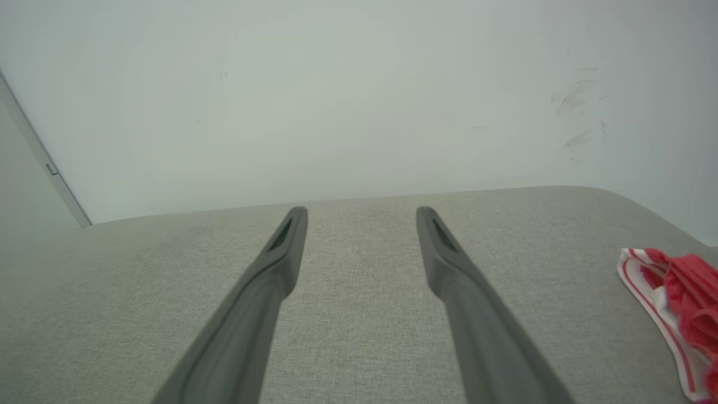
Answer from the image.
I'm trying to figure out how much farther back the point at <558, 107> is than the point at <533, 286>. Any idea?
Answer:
Estimated 29.6 centimetres.
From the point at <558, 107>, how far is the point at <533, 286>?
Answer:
47.1 centimetres or so.
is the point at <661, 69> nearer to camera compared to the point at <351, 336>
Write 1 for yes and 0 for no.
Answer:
0
